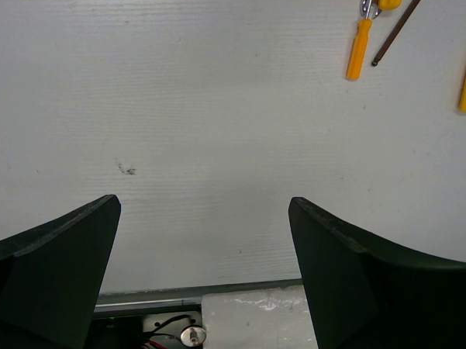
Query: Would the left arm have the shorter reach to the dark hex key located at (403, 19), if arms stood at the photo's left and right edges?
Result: no
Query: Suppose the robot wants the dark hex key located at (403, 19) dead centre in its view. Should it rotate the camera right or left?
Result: right
